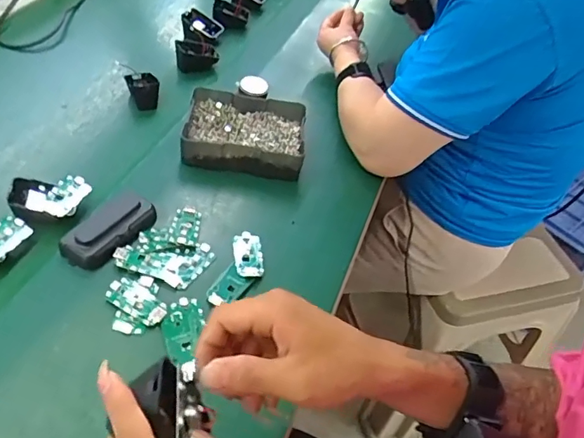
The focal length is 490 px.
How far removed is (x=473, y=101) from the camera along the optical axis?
585 mm

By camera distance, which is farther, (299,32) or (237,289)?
(299,32)

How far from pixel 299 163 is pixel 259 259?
0.497 feet

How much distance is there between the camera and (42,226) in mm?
533

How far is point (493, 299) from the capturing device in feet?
2.883

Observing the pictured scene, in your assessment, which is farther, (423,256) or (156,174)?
(423,256)

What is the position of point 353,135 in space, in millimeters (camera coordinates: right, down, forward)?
(85, -115, 680)

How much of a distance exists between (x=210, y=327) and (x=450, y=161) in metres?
0.509

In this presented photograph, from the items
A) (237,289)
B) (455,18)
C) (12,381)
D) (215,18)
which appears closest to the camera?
(12,381)

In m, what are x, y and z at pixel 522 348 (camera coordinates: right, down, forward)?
(0.532, 0.301, 1.157)

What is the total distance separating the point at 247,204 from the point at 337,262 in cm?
13.4

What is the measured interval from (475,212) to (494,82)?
0.734ft

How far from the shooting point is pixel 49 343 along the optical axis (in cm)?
45.7

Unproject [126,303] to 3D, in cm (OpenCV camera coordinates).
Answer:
(-16.7, 8.5, 49.0)

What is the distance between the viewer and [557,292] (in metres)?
0.910

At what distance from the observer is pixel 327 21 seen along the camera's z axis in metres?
0.848

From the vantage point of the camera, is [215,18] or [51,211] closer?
[51,211]

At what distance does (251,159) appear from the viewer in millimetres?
633

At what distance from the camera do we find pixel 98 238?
518 mm

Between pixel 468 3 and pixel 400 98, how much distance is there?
0.129 metres

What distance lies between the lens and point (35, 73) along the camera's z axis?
832 mm

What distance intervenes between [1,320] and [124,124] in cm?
31.9

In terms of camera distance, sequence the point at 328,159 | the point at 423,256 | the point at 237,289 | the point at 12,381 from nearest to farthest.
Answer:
the point at 12,381, the point at 237,289, the point at 328,159, the point at 423,256
